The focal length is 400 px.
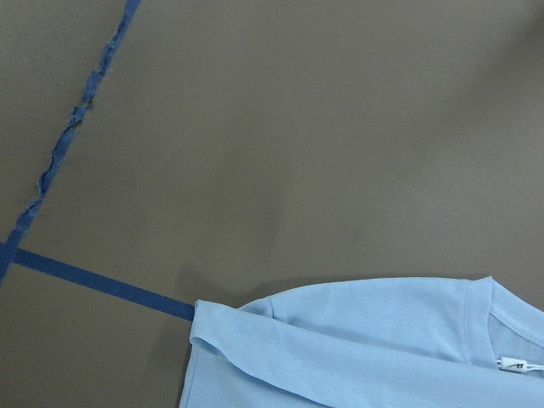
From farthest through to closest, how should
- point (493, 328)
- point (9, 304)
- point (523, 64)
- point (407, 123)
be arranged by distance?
1. point (523, 64)
2. point (407, 123)
3. point (493, 328)
4. point (9, 304)

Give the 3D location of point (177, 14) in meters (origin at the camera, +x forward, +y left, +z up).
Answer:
(0.321, 0.077, 0.156)

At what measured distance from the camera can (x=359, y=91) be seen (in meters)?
0.322

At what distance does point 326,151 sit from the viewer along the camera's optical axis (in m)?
0.307

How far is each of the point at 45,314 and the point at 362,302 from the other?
213 mm

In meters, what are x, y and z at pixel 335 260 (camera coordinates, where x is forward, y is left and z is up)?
(0.288, -0.046, -0.039)

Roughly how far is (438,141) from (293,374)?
0.692 feet

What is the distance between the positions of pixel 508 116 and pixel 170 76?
28.1 centimetres

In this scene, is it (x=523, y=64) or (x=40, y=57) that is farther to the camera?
(x=523, y=64)

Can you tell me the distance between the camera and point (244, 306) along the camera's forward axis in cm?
26.6

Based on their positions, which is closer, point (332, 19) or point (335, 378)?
point (335, 378)

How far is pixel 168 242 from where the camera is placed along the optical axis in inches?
10.94

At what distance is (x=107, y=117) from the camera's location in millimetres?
294

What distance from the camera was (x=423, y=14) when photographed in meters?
0.347

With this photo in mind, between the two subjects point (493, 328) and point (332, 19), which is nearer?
point (493, 328)

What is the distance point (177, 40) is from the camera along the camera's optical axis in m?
0.316

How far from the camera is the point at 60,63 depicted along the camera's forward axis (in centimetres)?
30.0

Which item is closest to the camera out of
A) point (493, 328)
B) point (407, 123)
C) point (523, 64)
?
point (493, 328)

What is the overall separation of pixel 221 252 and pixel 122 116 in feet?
0.416

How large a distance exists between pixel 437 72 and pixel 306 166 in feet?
0.473

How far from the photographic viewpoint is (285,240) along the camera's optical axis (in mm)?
287

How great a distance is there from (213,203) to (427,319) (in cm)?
17.4

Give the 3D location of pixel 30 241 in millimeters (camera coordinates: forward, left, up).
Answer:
(268, 165, -24)
